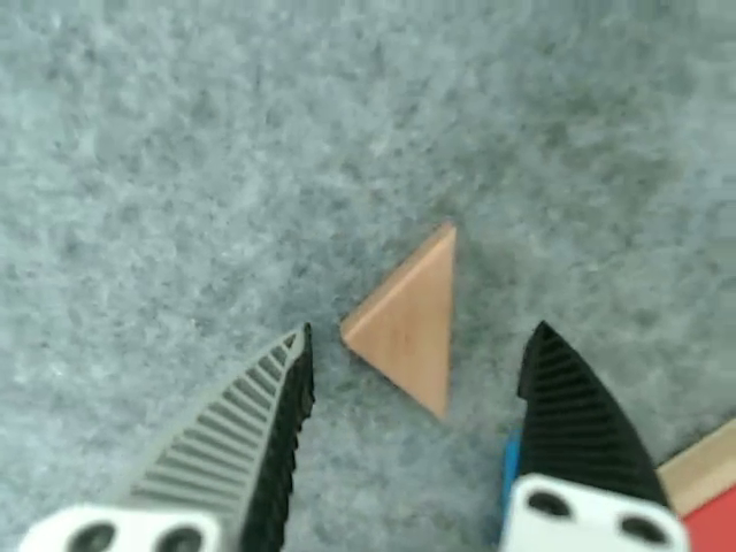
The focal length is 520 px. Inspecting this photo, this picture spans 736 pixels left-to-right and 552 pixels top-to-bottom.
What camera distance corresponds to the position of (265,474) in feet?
0.281

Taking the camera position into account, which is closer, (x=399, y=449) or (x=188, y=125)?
(x=188, y=125)

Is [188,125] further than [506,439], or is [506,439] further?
[506,439]

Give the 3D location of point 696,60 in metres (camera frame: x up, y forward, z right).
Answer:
(0.045, 0.109, 0.069)

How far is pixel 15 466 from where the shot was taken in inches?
4.95

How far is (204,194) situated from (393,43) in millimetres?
48

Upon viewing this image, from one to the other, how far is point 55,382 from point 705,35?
0.159 meters

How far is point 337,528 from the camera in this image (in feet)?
0.468

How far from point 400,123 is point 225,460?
7.1 centimetres

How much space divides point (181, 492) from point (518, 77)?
98 millimetres

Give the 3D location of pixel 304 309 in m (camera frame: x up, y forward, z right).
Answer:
(-0.007, 0.119, -0.014)

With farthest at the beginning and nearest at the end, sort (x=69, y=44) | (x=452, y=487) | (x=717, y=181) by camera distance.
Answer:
(x=452, y=487)
(x=717, y=181)
(x=69, y=44)

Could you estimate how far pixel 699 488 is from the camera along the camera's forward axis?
0.140 metres

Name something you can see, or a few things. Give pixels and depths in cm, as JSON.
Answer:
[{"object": "tan triangle", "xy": [408, 322], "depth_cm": 11.5}]

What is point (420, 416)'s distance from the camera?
0.132m

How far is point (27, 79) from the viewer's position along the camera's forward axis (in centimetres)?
9.7

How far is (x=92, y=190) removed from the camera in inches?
4.14

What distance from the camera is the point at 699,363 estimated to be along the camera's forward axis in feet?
0.445
